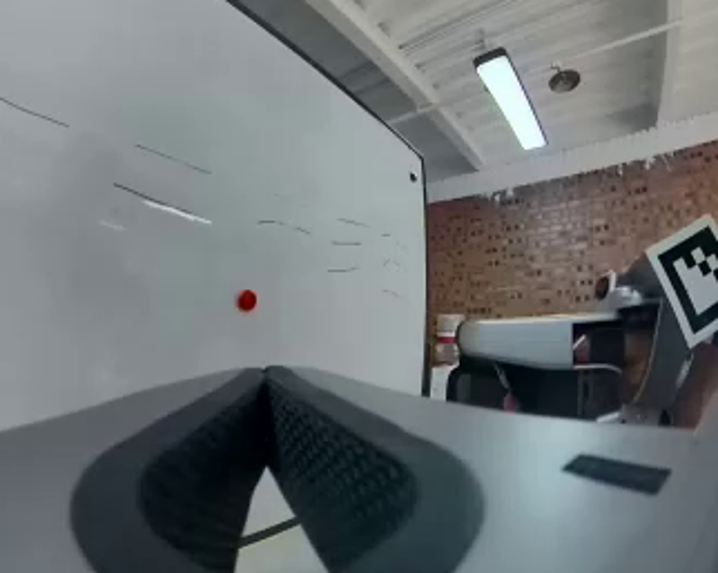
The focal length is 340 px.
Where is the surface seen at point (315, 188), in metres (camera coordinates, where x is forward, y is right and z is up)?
(0.686, -0.087, 0.205)

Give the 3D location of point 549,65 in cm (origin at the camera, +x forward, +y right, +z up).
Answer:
(235.9, 170.0, 169.0)

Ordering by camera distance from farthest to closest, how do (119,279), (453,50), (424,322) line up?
(453,50) → (424,322) → (119,279)

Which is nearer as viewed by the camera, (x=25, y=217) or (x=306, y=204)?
(x=25, y=217)

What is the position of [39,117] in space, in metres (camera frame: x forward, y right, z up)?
(0.247, -0.376, 0.185)

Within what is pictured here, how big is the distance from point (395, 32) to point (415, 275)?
6.592 feet

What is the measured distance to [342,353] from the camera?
758 millimetres

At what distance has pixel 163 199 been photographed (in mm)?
404

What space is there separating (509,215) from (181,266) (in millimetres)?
3826

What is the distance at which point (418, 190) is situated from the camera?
3.776 ft

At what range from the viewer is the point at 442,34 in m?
2.06

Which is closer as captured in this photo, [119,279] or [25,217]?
[25,217]

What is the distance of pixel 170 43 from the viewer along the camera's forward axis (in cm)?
38.3

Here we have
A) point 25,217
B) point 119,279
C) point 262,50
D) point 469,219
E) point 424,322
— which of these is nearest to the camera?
point 25,217

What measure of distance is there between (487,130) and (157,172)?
146.35 inches

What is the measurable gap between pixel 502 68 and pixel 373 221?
5.702ft

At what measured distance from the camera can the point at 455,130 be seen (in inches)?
121.34

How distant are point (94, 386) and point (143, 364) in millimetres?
70

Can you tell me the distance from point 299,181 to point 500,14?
233.0 centimetres

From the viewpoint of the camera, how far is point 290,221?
62.4cm

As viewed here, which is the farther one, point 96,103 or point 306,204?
point 306,204

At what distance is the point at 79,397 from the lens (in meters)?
0.32

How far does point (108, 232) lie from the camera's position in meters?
0.34
